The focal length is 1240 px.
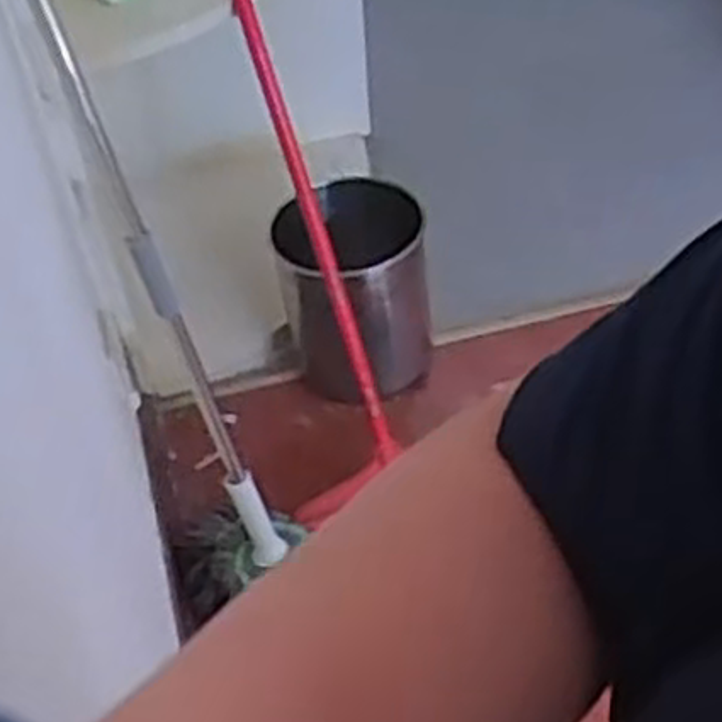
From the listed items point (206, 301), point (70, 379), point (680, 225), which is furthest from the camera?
point (680, 225)

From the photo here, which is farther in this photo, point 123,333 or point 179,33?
point 123,333

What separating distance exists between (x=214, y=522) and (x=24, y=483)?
276mm

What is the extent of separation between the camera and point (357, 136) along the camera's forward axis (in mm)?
2124

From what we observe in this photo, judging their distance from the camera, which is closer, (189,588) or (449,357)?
(189,588)

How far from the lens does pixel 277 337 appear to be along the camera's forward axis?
6.242 ft

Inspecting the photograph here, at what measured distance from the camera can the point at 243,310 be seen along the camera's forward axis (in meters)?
1.865

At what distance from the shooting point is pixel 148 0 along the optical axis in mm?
1466

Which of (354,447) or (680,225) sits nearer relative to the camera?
(354,447)

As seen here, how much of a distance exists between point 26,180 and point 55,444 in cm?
38.4

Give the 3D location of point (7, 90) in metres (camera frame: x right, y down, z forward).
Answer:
(-0.391, -0.299, 1.389)

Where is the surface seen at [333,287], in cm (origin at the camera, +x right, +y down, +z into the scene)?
(-3.6, -9.7, 165.2)

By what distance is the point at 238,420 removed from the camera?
181.1 cm

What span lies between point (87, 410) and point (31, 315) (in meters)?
0.154

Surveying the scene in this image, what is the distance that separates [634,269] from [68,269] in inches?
50.44

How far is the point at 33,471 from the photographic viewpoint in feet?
5.552

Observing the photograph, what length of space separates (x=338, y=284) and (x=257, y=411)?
28.1 centimetres

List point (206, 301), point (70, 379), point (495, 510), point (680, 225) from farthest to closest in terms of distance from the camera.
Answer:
1. point (680, 225)
2. point (206, 301)
3. point (70, 379)
4. point (495, 510)

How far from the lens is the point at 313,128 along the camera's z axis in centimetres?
206.3

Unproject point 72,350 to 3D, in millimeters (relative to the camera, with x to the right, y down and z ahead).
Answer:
(-372, -13, 1616)

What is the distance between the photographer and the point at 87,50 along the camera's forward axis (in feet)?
4.807

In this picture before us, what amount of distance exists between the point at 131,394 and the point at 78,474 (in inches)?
5.14

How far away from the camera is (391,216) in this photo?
1733 mm
